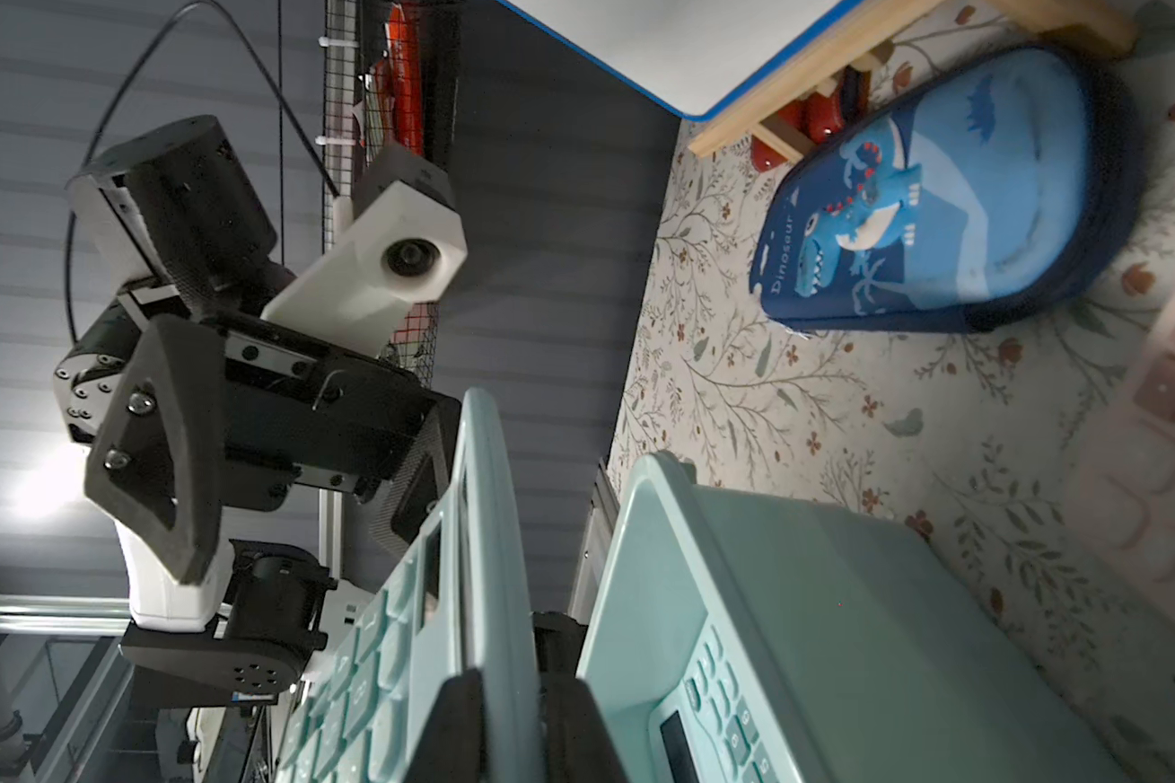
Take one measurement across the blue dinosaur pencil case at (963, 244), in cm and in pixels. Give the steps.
Actual size ≈ 11.4 cm
Opposite edges: (897, 98), (1001, 325)
Size in the image = √((1001 - 897)² + (325 - 98)²) = 250 px
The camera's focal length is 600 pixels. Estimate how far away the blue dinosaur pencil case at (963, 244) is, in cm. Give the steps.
Distance from the camera = focal length × actual size / size in the image = 600 × 11.4 / 250 = 27.4 cm
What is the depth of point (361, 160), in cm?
63.7
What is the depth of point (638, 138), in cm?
68.2
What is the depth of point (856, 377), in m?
0.365
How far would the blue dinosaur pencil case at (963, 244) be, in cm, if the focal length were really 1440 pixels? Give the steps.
Distance from the camera = focal length × actual size / size in the image = 1440 × 11.4 / 250 = 65.7 cm
